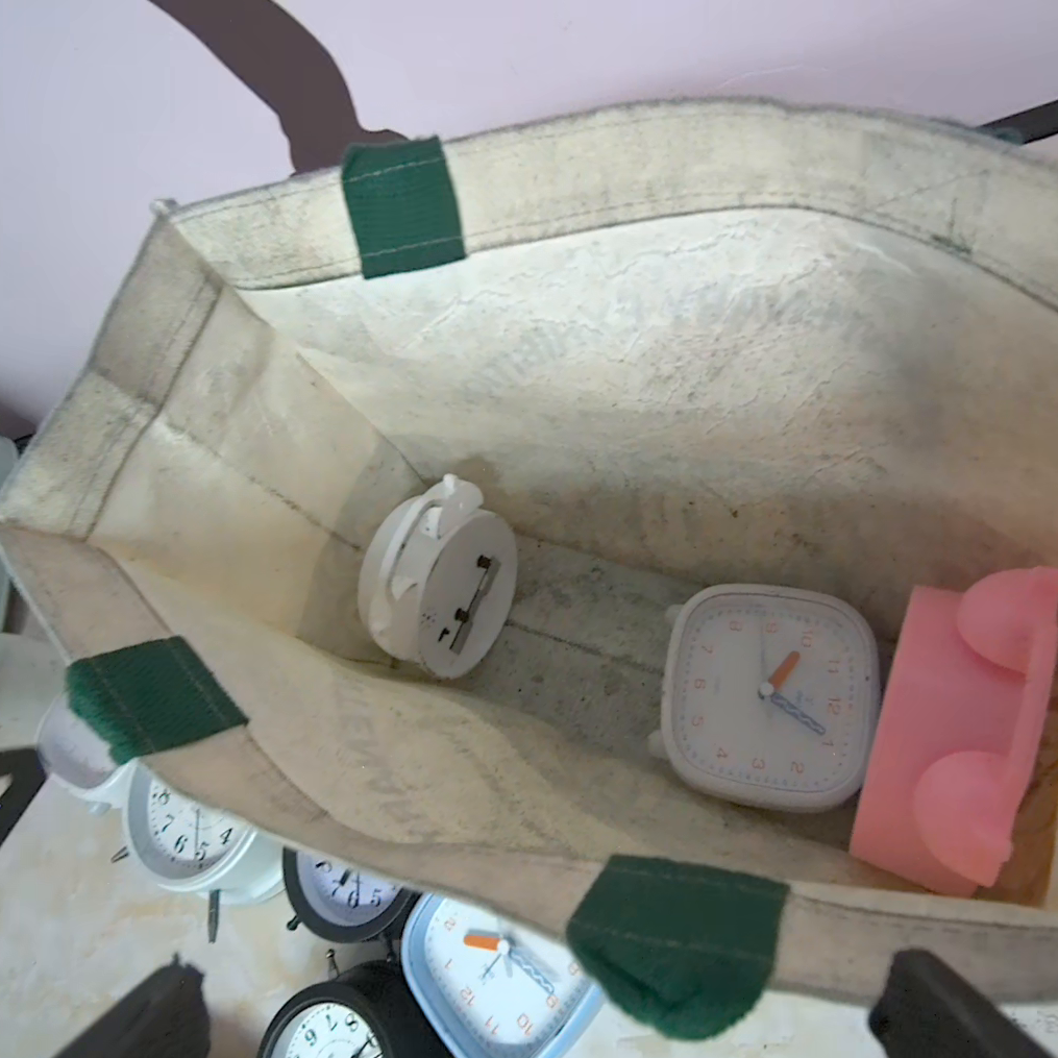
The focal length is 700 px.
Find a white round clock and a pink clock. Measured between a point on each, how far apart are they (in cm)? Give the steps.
White round clock: at (436, 580), depth ≈ 35.5 cm
Pink clock: at (962, 736), depth ≈ 22.5 cm
Difference in the image plane ≈ 19.6 cm
Depth difference = 35.5 - 22.5 = 13.0 cm
Total distance = √(difference in the image plane² + depth difference²) = √(19.6² + 13.0²) = 23.5 cm
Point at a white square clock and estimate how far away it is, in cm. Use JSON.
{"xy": [766, 699], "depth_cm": 31.8}
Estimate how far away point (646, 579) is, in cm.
39.6
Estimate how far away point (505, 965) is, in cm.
32.5
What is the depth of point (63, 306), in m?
0.539
